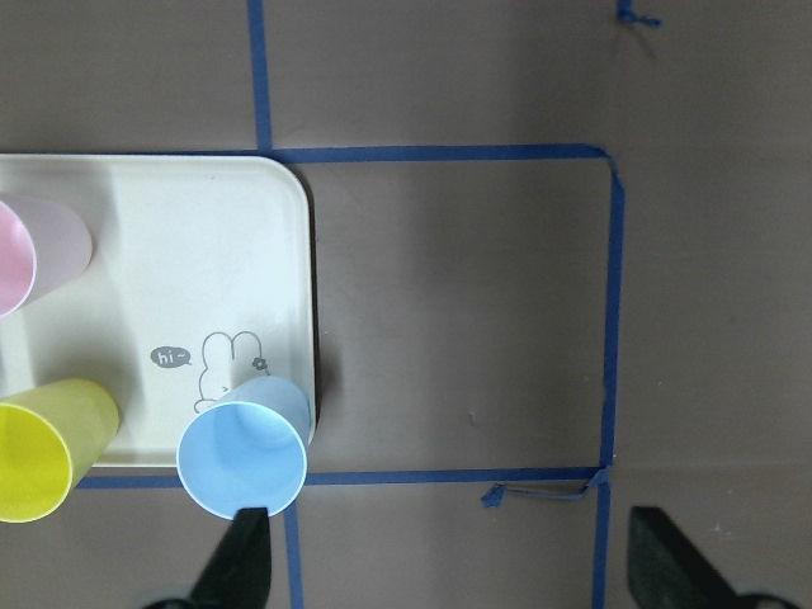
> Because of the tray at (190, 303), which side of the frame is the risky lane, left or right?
left
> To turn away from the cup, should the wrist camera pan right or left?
right
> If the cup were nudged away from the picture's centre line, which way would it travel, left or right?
left
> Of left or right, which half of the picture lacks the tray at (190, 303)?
right
